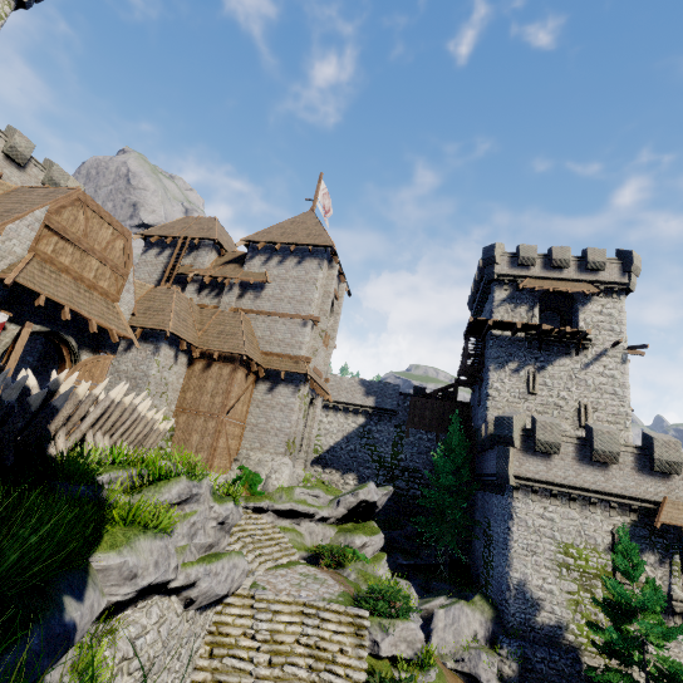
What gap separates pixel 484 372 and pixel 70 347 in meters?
28.8

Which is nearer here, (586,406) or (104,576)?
(104,576)

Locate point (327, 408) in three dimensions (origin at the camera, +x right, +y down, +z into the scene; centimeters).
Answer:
(-153, 672, 4118)

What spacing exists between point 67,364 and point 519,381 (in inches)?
1149

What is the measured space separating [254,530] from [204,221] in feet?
77.1

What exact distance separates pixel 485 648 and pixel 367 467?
1816 centimetres

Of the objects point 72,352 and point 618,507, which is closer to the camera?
point 72,352

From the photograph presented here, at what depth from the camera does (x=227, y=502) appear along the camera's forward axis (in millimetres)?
12597

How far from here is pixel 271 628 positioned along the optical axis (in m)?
13.0

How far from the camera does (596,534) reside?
23.0m

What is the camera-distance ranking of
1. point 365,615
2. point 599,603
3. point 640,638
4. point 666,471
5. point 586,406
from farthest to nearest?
point 586,406 → point 666,471 → point 599,603 → point 640,638 → point 365,615

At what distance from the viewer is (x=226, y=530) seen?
13.8 meters

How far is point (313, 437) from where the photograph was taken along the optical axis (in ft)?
94.1

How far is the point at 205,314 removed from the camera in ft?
84.3

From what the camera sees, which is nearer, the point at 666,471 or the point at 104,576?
the point at 104,576

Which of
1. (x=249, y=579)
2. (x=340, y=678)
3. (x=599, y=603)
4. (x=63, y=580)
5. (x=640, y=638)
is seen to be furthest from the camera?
(x=599, y=603)

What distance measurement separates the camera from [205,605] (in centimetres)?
1165

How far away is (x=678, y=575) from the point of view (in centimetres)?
2173

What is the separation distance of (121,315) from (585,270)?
110ft

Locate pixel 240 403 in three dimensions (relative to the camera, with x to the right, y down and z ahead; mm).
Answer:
(-6035, 3626, 23874)

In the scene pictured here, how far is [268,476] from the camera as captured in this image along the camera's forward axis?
2300 cm

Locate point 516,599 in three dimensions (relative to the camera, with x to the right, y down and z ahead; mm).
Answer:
(9495, 13972, 22713)

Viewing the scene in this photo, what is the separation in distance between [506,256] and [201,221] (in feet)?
83.8
